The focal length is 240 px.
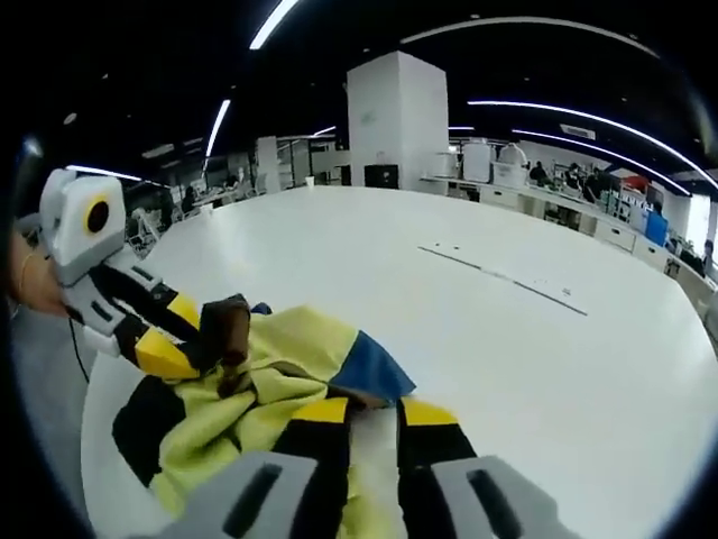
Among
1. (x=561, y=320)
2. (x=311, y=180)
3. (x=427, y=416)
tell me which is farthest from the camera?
(x=311, y=180)

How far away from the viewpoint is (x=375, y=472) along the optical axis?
0.10 meters

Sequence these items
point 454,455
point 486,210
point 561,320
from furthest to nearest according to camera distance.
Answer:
point 486,210
point 561,320
point 454,455

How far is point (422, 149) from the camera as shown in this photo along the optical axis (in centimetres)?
229.2

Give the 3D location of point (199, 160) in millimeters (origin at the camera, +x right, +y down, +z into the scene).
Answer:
(-4475, -3370, 4268)

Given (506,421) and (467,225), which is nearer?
(506,421)

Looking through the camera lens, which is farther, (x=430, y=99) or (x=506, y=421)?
(x=430, y=99)

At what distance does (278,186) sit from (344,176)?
3.36m

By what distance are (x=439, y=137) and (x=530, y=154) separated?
420.9 centimetres

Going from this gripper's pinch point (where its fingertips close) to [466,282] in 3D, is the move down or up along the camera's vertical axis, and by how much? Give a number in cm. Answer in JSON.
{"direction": "up", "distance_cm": 6.4}

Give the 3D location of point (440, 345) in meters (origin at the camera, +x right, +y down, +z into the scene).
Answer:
(0.061, 0.049, 0.196)

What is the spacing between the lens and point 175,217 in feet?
12.49

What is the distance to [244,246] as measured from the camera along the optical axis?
18.23 inches

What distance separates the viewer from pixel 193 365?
0.366 feet

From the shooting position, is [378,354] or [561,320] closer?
[378,354]

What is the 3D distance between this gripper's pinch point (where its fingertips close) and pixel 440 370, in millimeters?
62

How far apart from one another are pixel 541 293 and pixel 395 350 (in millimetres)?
228

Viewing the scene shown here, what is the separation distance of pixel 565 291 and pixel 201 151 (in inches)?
279.28

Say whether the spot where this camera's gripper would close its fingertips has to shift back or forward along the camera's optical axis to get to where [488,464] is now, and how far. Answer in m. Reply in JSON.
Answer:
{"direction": "back", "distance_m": 0.077}

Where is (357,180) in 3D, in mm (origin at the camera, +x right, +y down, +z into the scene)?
(-168, -1386, 2785)

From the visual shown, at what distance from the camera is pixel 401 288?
283 millimetres

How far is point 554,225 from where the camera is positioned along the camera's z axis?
0.63 m

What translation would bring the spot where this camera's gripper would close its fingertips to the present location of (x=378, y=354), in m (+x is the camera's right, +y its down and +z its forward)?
(-0.006, -0.012, 0.024)

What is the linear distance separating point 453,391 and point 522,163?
13.587 ft

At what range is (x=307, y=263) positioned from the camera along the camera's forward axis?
1.184ft

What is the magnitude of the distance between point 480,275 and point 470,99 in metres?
5.02

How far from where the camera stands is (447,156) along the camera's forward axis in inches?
78.96
